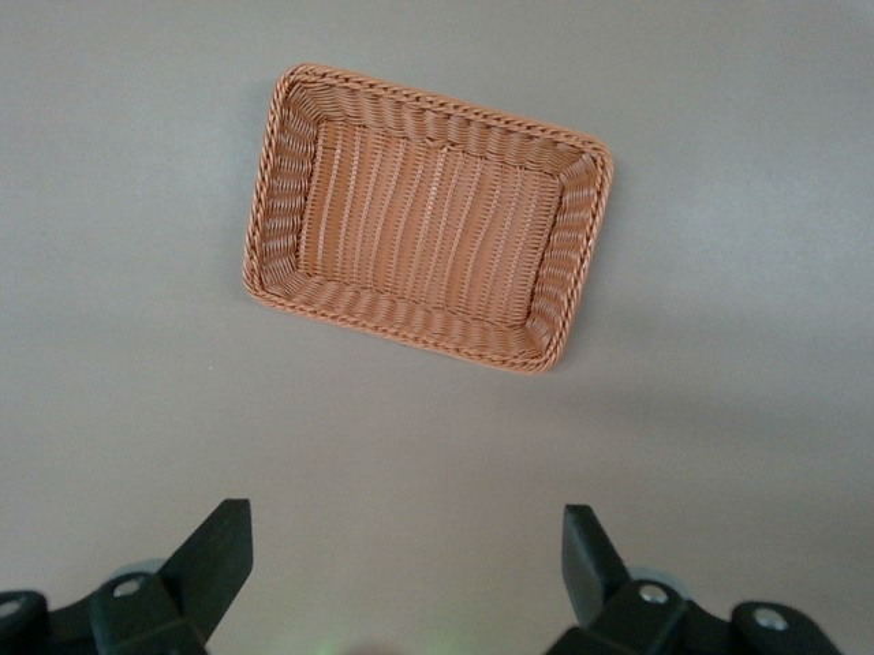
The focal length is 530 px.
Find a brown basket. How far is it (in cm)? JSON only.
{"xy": [282, 206], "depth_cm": 56.1}
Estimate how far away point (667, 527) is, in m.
0.64
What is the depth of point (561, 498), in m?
0.64
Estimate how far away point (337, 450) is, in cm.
64.5
